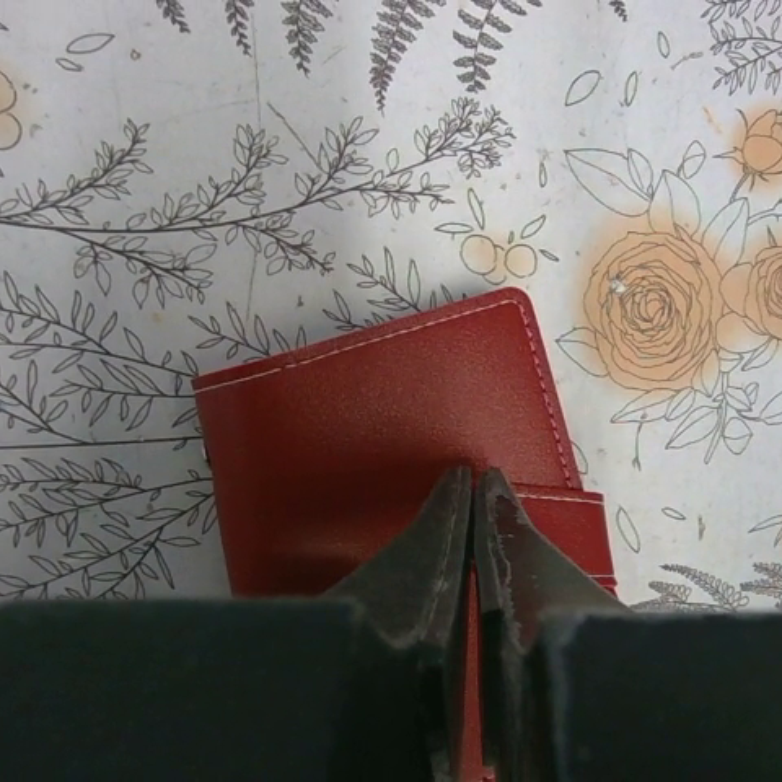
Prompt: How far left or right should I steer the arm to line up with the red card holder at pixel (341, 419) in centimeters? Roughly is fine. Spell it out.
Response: left: three centimetres

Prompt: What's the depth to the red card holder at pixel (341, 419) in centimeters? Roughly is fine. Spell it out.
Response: fifteen centimetres

